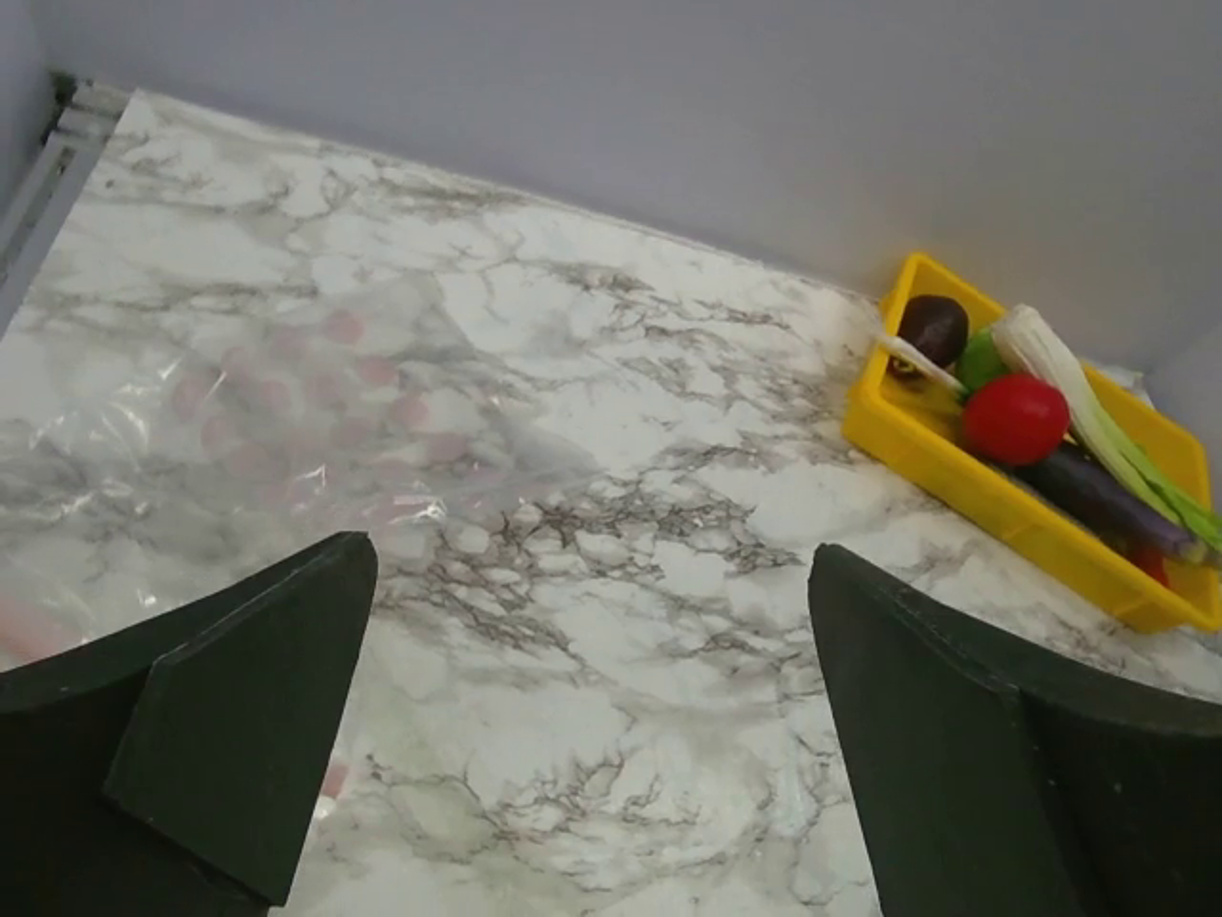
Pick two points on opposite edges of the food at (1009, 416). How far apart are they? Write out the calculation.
Real span ≈ 8.2 cm
Opposite edges: (970, 397), (1060, 442)
Span in the image = √((1060 − 970)² + (442 − 397)²) = 101 px
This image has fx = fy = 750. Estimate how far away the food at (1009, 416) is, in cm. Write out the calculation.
Distance = focal length × real span ÷ span in the image = 750 × 8.2 ÷ 101 = 60.9 cm
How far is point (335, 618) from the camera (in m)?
0.129
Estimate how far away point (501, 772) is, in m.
0.423
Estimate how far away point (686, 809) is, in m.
0.450
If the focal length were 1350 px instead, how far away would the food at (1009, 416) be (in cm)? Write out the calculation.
Distance = focal length × real span ÷ span in the image = 1350 × 8.2 ÷ 101 = 109.6 cm
